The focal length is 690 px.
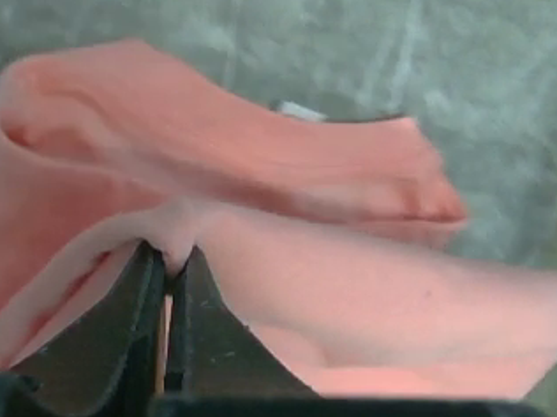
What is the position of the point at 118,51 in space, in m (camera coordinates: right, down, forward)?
(-0.052, -0.051, 0.219)

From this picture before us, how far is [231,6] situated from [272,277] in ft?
0.355

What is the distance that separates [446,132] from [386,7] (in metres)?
0.080

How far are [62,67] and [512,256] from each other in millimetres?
308

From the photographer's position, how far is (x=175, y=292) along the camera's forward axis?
0.118 metres

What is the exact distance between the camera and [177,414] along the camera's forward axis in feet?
0.109

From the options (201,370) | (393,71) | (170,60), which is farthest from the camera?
(393,71)

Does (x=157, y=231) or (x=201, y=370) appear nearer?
(x=201, y=370)

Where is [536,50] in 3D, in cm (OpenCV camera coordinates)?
(13.8, -8.6, 38.3)

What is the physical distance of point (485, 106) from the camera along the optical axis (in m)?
0.366

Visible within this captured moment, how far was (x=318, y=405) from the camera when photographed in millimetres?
34

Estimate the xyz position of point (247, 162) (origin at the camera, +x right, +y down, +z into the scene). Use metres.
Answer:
(-0.012, -0.017, 0.258)

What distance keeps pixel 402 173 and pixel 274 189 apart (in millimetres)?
78

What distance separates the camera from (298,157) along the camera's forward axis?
0.277 metres

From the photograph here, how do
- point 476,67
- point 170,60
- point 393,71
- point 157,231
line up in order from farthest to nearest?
point 476,67, point 393,71, point 170,60, point 157,231

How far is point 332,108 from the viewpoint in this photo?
0.293 metres

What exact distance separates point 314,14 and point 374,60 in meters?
0.042

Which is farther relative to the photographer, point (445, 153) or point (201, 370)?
point (445, 153)

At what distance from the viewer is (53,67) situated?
0.205 metres

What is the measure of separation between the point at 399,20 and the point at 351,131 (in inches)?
2.16

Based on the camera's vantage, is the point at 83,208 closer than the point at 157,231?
No

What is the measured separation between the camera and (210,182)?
24.6cm

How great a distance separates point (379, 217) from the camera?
312mm
